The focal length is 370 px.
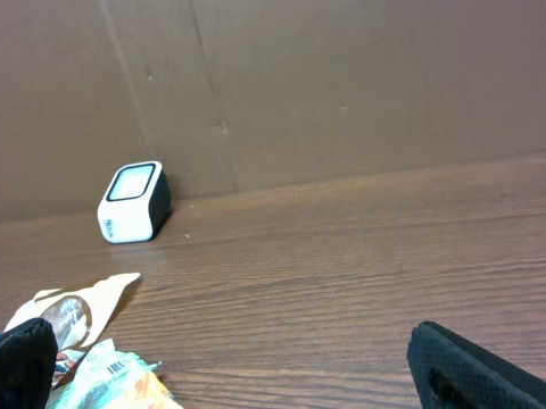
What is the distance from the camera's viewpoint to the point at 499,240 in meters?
0.411

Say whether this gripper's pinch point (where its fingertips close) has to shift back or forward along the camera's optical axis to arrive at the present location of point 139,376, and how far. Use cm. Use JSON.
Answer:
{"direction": "forward", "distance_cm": 19.2}

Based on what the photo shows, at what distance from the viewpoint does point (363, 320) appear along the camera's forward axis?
341mm

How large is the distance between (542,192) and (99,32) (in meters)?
0.664

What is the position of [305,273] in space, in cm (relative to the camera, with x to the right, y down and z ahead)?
(3.5, 7.6, 41.7)

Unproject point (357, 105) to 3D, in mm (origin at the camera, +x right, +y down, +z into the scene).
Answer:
(128, -153, 580)

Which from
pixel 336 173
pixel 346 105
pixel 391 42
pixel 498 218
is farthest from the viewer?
pixel 336 173

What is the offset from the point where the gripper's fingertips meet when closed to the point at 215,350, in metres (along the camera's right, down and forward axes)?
(-0.043, 0.100, 0.241)

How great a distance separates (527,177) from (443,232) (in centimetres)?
17.5

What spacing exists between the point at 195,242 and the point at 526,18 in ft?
1.734

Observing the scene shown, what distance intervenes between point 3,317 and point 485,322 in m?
0.533

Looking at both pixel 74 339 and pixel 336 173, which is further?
pixel 336 173

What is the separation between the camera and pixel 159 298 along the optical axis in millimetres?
420

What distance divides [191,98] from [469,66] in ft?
1.351

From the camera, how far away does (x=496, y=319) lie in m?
0.319

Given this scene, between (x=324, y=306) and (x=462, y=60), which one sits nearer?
(x=324, y=306)

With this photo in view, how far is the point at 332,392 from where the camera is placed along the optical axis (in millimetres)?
282

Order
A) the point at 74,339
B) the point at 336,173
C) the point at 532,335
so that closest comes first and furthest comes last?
the point at 532,335 → the point at 74,339 → the point at 336,173

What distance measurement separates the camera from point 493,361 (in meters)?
0.074

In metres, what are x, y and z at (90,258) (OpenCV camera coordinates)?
(-0.278, 0.082, 0.536)

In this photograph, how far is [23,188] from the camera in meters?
0.727

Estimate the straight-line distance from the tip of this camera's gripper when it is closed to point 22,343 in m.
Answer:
0.049

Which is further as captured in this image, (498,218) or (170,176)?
(170,176)

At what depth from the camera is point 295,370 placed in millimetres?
304

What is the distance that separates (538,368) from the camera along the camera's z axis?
0.907 feet

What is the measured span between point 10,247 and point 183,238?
0.361 metres

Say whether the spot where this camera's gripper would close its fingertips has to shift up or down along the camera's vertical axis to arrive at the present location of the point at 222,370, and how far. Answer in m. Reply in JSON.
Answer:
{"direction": "down", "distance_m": 0.109}
